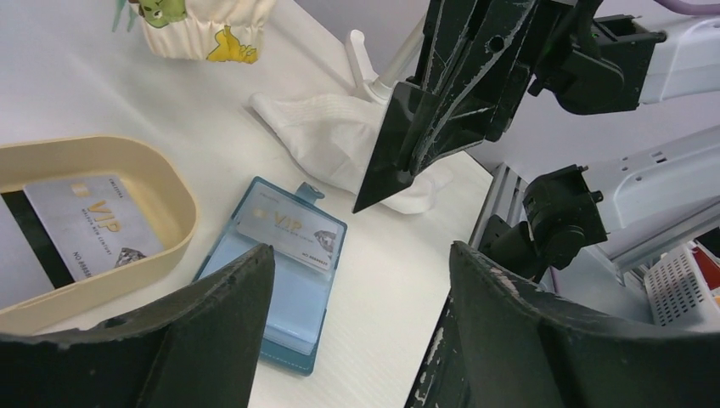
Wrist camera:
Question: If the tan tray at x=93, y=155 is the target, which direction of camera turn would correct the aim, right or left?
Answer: left

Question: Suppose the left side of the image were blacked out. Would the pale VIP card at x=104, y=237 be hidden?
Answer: yes

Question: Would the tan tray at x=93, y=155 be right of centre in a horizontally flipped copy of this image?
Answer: yes

